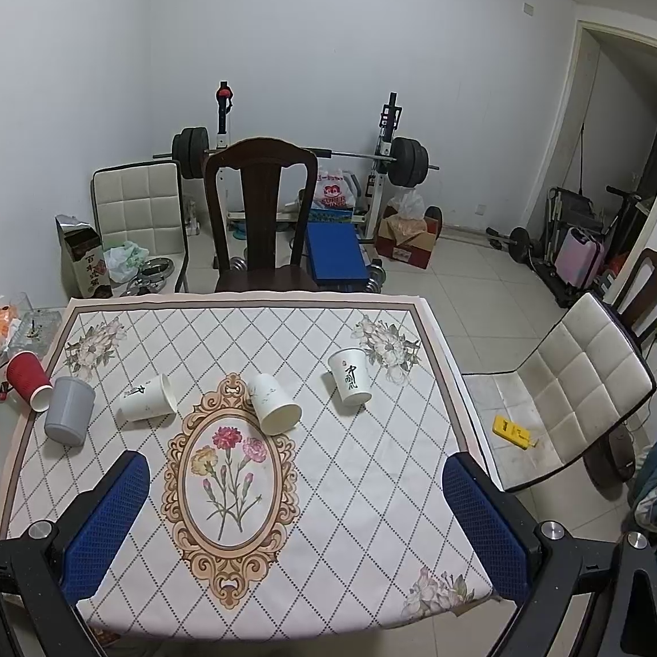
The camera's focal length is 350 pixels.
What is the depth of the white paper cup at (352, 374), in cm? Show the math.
Actual size ~ 10.3 cm
Endpoints: (342, 349), (363, 403)
Size in pixels = sqrt((363 - 342)**2 + (403 - 349)**2) = 58 px
Depth = focal length * actual size / size in pixels = 350 * 10.3 / 58 = 62.2 cm
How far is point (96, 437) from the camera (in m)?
0.551
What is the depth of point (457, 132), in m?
1.991
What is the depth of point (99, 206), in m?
1.272
